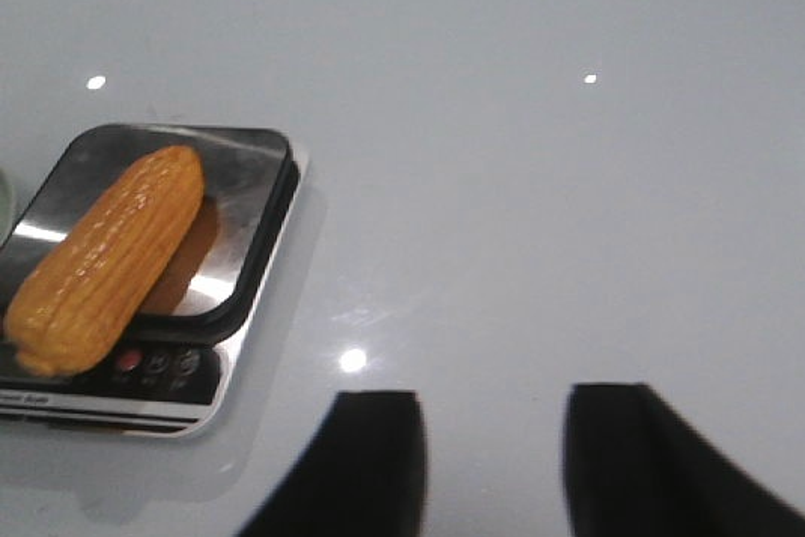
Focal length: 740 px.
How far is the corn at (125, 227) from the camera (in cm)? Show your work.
True size: about 12.9 cm
Edge pixels: (30, 371), (180, 146)
Size in the image = sqrt((180 - 30)^2 + (371 - 146)^2) = 270 px
Depth = focal length * true size / size in the image = 740 * 12.9 / 270 = 35.4 cm
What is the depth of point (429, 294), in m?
0.41
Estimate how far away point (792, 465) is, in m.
0.34
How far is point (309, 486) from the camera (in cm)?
9.1
